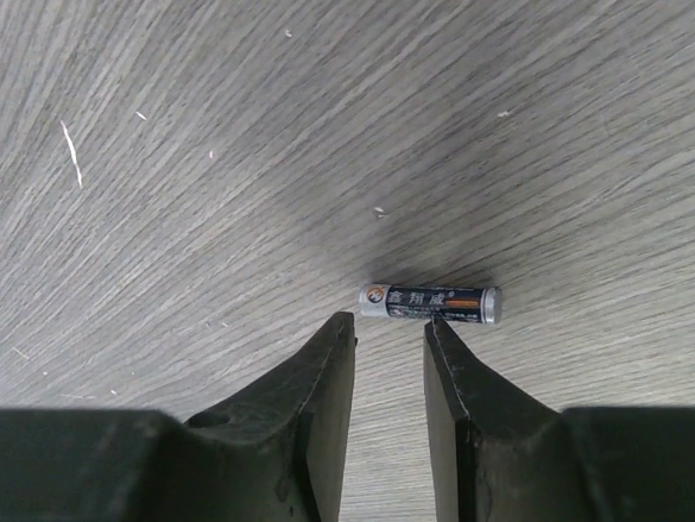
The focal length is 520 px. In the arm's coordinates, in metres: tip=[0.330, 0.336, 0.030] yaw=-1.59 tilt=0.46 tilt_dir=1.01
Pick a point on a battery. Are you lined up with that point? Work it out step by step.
Battery: at (456, 304)
Going straight down, the gripper lands at: (395, 318)
Error right in the image ≈ 0.018 m
Error up in the image ≈ 0.010 m
Image right, in the arm's axes = (cos(yaw), sin(yaw)) = (cos(-1.59), sin(-1.59)) = (-0.019, -1.000)
Image up, in the arm's axes = (-sin(yaw), cos(yaw)) = (1.000, -0.019)
Move = error right * image right + error up * image up = 0.018 * (-0.019, -1.000) + 0.010 * (1.000, -0.019) = (0.010, -0.018) m
Goal = tip + move = (0.330, 0.336) + (0.010, -0.018) = (0.340, 0.318) m
Length of the move = sqrt(0.010^2 + (-0.018)^2) = 0.021 m
Lined up (within 0.02 m)? 0.021 >= 0.02, so no
